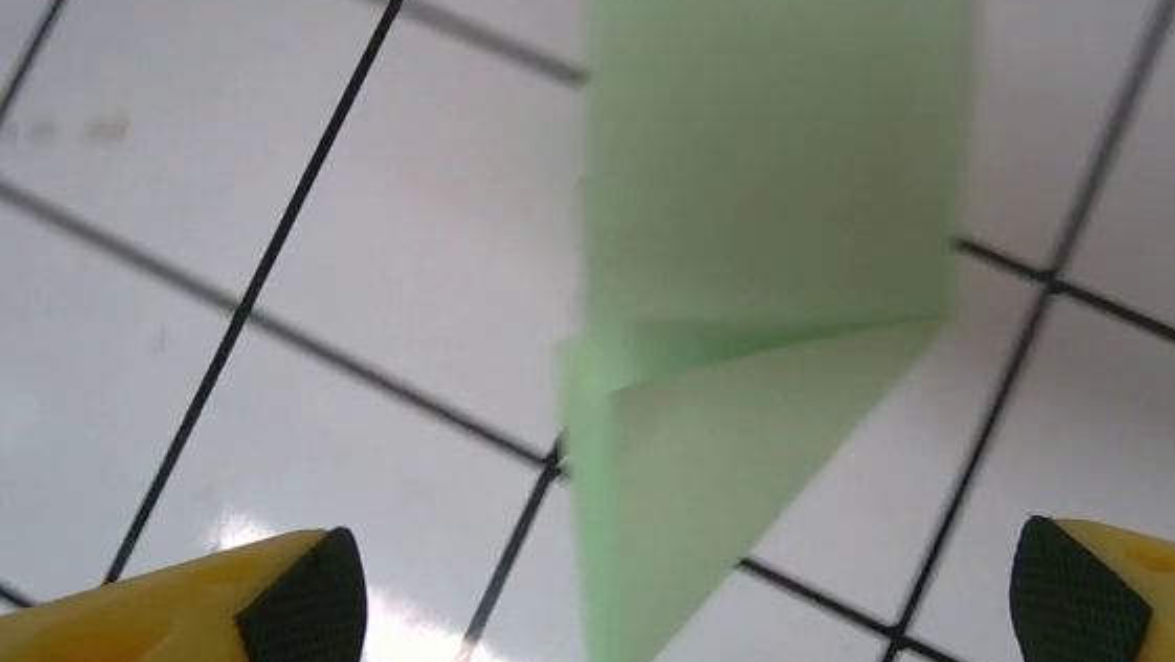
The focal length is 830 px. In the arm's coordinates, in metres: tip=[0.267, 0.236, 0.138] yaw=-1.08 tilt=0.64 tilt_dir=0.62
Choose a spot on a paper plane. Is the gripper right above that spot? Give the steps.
Paper plane: at (755, 256)
Going straight down, the gripper lands at: (732, 474)
Gap right in the image ~ 0.008 m
Gap up in the image ~ 0.057 m
Image right, in the arm's axes = (cos(yaw), sin(yaw)) = (cos(-1.08), sin(-1.08)) = (0.471, -0.882)
Image up, in the arm's axes = (-sin(yaw), cos(yaw)) = (0.882, 0.471)
Move = gap right * image right + gap up * image up = 0.008 * (0.471, -0.882) + 0.057 * (0.882, 0.471) = (0.054, 0.020) m
New position = tip + move = (0.267, 0.236) + (0.054, 0.020) = (0.321, 0.256) m
Length of the move = sqrt(0.054**2 + 0.020**2) = 0.058 m
Lined up (within 0.02 m)? 0.058 >= 0.02, so no
